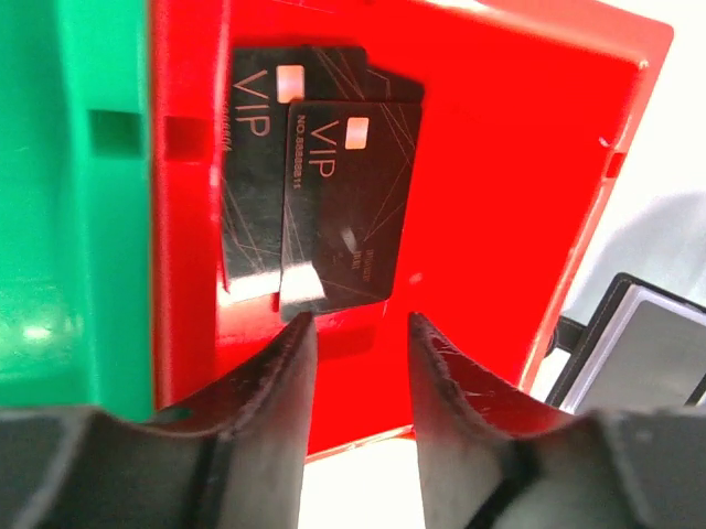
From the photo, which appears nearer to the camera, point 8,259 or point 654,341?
point 8,259

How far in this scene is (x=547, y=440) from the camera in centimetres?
4.1

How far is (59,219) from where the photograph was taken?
0.138 m

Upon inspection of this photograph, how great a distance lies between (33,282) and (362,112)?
0.368ft

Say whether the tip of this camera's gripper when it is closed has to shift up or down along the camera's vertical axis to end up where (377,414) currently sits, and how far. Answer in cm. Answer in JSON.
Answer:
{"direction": "down", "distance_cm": 4.4}

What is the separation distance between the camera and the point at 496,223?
16.6 centimetres

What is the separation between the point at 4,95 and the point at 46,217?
0.033 metres

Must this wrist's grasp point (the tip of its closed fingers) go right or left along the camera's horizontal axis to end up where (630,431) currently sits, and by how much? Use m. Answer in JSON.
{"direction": "right", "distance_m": 0.017}

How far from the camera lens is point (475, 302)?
18.2 centimetres

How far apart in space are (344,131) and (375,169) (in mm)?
19

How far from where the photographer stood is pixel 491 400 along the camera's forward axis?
0.079 metres

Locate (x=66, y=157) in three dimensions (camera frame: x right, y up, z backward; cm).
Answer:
(-7.8, 2.9, -13.1)

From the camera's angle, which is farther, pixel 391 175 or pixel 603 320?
pixel 603 320

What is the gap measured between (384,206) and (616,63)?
84 mm

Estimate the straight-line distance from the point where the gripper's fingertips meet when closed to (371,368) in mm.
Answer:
63

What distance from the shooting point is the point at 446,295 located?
0.191 metres

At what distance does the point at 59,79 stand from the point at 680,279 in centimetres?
41.9

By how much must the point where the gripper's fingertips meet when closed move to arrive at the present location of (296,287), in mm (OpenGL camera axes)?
(-23, 10, -21)

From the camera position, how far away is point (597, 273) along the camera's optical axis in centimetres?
30.1

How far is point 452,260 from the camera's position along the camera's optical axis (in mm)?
185

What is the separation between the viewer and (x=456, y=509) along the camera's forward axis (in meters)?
0.072

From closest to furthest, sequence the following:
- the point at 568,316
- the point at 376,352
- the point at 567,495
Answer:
the point at 567,495
the point at 376,352
the point at 568,316

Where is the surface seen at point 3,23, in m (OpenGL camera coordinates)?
(-0.082, 0.056, -0.113)

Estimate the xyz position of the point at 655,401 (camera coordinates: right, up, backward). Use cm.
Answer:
(18.4, -8.3, -28.0)

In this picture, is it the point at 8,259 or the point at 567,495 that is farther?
the point at 8,259

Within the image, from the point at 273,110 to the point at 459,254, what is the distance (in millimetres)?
88

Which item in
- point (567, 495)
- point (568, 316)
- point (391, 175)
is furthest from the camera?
point (568, 316)
